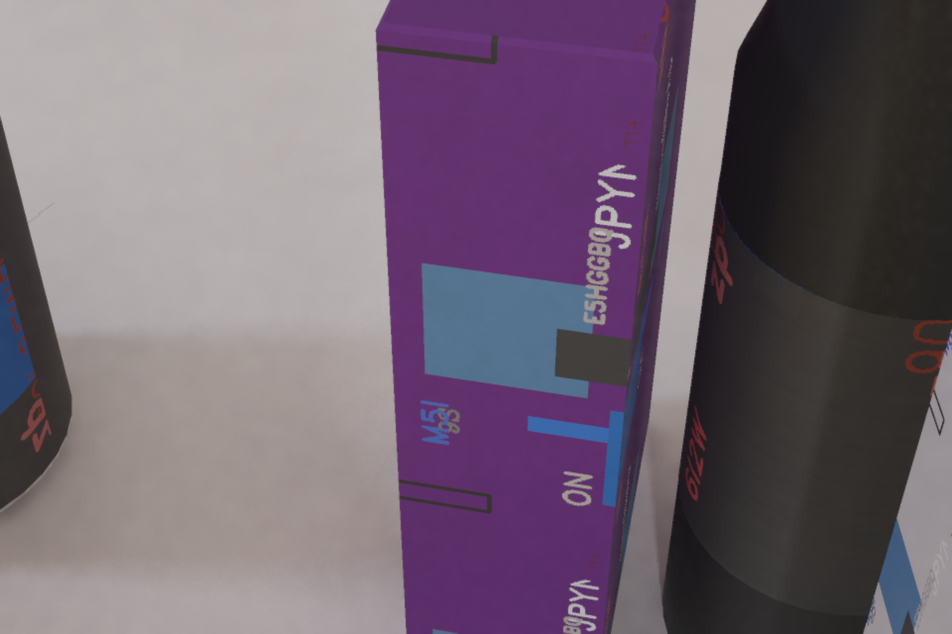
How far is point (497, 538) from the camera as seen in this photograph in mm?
279

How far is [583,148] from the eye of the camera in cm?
21.6

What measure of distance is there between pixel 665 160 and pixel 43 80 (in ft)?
0.917

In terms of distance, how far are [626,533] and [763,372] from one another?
3.46 inches

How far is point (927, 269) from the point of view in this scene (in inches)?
9.00

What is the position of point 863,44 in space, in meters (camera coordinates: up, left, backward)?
(0.038, -0.055, -0.217)

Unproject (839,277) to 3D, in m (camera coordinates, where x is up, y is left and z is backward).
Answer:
(0.006, -0.055, -0.235)

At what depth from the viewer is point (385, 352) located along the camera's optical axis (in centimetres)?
39.5

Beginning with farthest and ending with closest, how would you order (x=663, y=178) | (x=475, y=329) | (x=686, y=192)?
(x=686, y=192), (x=663, y=178), (x=475, y=329)

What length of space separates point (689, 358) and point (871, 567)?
0.405 ft

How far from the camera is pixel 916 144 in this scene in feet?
0.714

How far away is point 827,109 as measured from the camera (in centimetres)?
22.3

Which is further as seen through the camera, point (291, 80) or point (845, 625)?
point (291, 80)

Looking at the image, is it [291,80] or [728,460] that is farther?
[291,80]

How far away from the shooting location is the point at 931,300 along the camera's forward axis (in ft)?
0.763

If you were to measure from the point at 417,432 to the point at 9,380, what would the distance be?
0.116 metres

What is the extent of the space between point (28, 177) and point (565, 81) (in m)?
0.278

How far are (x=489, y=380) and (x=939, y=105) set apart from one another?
0.083 meters

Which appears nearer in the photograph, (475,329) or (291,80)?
(475,329)

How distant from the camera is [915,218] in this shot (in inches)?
8.77

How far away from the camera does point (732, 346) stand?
26.2 cm

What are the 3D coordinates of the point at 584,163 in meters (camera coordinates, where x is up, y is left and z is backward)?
(0.022, -0.015, -0.218)

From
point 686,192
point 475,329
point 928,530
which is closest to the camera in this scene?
point 928,530
